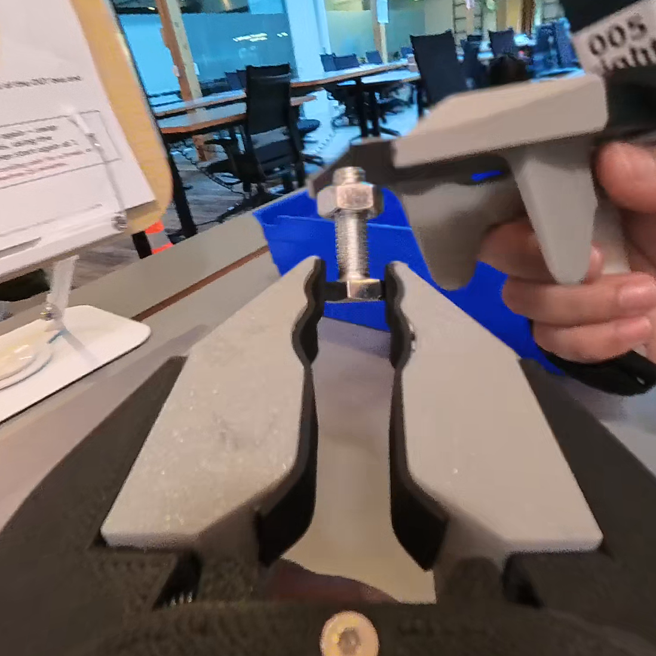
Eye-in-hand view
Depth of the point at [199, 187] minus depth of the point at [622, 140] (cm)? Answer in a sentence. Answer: The range offset of the point at [199, 187] beyond the point at [622, 140] is 474 centimeters.
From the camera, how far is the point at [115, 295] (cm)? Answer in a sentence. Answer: The point at [115, 295] lies at roughly 59 centimeters from the camera.
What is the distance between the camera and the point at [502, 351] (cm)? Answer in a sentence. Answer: From the look of it, the point at [502, 351] is 9 centimeters from the camera.
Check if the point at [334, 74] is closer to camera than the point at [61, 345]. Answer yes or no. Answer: no
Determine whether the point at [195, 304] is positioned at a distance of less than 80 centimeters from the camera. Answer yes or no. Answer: yes
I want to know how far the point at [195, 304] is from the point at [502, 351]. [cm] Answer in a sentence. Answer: Measured point to point, the point at [195, 304] and the point at [502, 351] are 47 centimeters apart.
